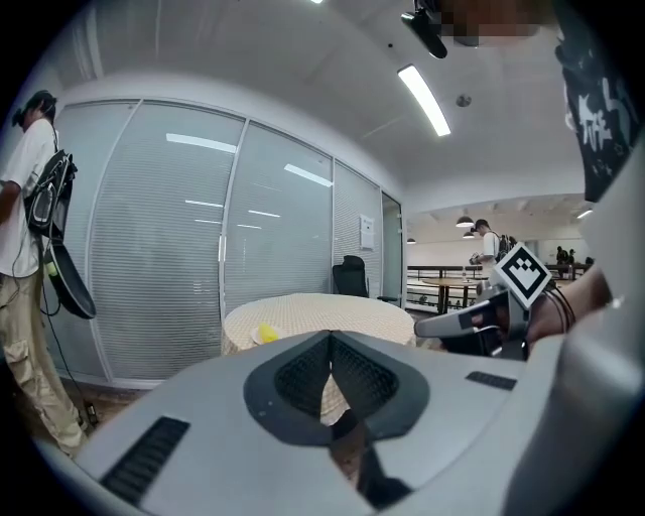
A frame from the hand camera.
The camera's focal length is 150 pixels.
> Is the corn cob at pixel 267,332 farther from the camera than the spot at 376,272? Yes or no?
No.
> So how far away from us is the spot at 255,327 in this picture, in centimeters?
About 57.5 centimetres.
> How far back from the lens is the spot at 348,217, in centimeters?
About 185.7 centimetres.
